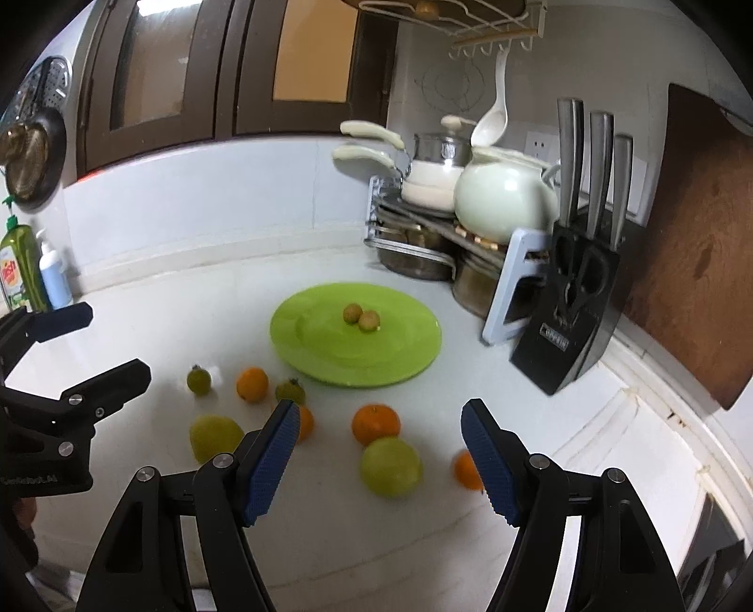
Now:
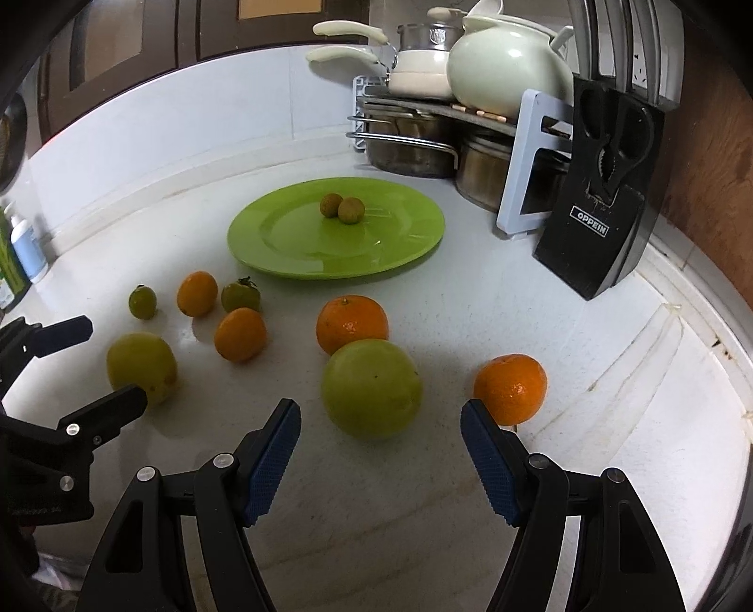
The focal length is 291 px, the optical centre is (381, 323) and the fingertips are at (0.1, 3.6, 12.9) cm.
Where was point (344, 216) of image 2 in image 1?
[363, 326]
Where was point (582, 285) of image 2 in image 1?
[547, 384]
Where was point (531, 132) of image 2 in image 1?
[515, 266]
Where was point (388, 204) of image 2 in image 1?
[398, 318]
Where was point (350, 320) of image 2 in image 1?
[378, 423]
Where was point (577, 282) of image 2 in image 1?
[542, 382]
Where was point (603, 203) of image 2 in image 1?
[566, 323]
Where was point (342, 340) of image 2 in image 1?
[372, 436]
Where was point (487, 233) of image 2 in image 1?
[475, 340]
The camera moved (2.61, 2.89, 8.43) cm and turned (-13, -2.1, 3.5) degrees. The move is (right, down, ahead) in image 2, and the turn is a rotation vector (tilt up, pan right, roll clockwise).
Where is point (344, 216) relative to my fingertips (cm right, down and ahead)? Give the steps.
In image 1: (363, 326)
Lens distortion: too large to triangulate
Depth by eye ≈ 27.8 cm
Right of the camera ≈ -3.7 cm
Down from the camera ≈ -10.8 cm
Offset = (right, down, depth) - fingertips = (-3.7, -10.8, 27.8) - (0.1, 3.6, 12.9) = (-3.8, -14.4, 14.9) cm
If I closed now, would that point be between the fingertips? no
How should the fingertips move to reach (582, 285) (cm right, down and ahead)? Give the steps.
In image 1: (547, 384)
Lens distortion: too large to triangulate
Depth by eye ≈ 22.6 cm
Right of the camera ≈ 19.1 cm
Down from the camera ≈ -3.5 cm
Offset = (right, down, depth) - fingertips = (19.1, -3.5, 22.6) - (0.1, 3.6, 12.9) = (19.0, -7.1, 9.7) cm
If I closed now, would that point be between the fingertips? no
